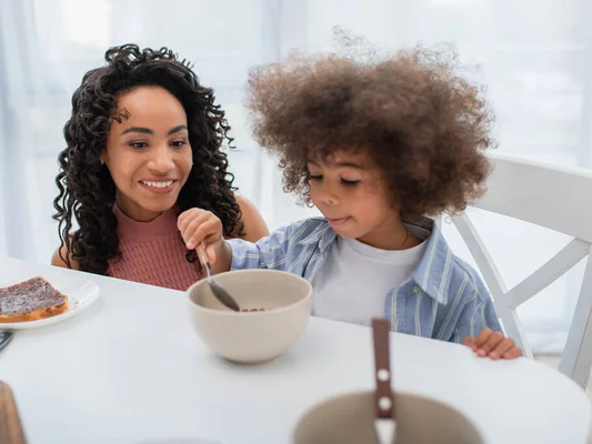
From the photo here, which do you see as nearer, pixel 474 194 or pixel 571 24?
pixel 474 194

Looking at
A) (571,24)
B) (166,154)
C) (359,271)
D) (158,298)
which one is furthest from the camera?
(571,24)

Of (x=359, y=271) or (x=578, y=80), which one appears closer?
(x=359, y=271)

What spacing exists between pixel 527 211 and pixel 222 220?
682 mm

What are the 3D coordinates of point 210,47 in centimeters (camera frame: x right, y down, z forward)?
(-30, -62, 221)

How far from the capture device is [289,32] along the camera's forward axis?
7.07ft

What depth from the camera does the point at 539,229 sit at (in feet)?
7.25

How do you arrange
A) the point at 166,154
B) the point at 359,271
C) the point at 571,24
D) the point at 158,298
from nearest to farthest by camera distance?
the point at 158,298, the point at 359,271, the point at 166,154, the point at 571,24

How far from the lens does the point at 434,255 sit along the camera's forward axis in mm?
991

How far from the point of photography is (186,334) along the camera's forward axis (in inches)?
31.1

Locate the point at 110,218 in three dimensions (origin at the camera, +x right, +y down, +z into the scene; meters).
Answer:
(-0.42, -0.01, 1.40)

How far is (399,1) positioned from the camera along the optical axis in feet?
6.89

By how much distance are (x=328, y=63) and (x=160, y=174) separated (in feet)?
1.52

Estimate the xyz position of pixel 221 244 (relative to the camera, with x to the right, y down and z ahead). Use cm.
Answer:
(-13, 4, 107)

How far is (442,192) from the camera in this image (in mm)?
978

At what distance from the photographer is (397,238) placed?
1077 mm

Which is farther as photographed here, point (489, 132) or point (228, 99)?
point (228, 99)

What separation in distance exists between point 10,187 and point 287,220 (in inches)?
41.5

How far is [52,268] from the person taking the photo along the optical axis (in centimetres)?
106

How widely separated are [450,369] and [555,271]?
390mm

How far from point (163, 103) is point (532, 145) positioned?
1.44 metres

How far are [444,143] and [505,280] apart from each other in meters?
1.49

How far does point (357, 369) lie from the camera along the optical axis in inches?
27.5
